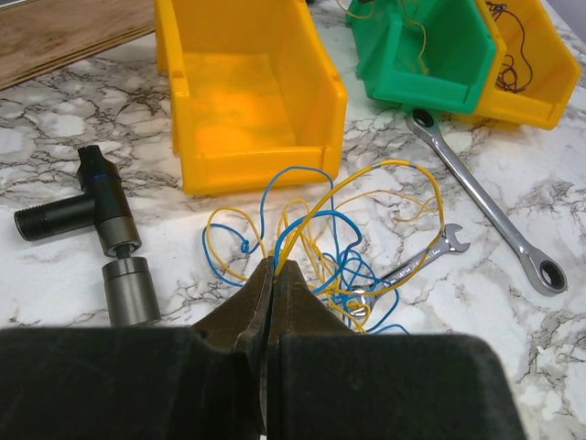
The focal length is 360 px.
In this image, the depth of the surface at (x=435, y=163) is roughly 15 inches.
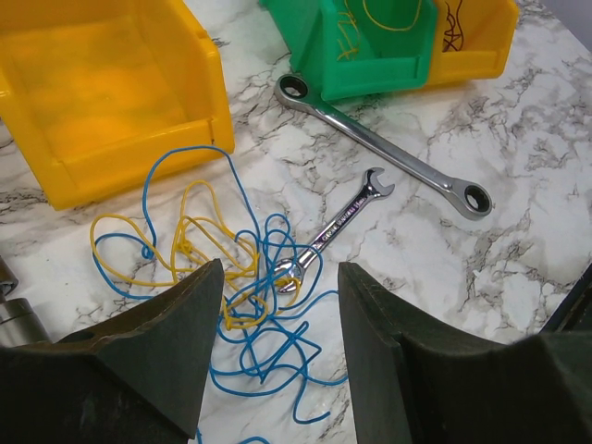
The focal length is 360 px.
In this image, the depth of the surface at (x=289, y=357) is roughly 9 inches.
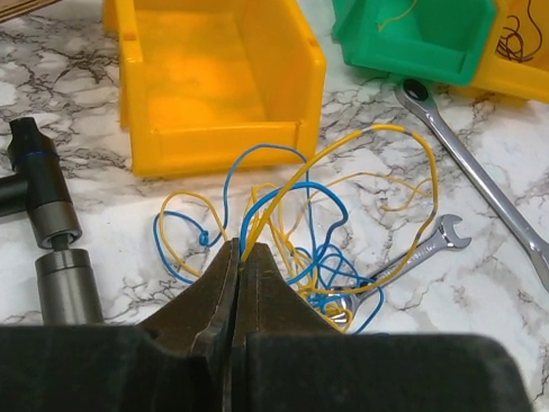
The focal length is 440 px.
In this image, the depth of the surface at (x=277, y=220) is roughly 12 inches.
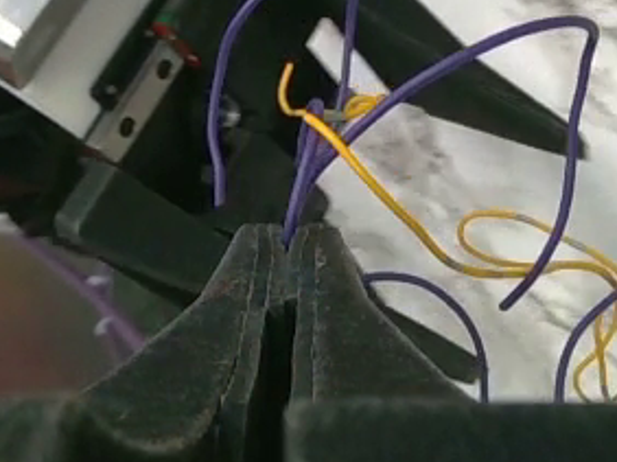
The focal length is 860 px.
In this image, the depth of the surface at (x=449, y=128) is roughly 18 inches.
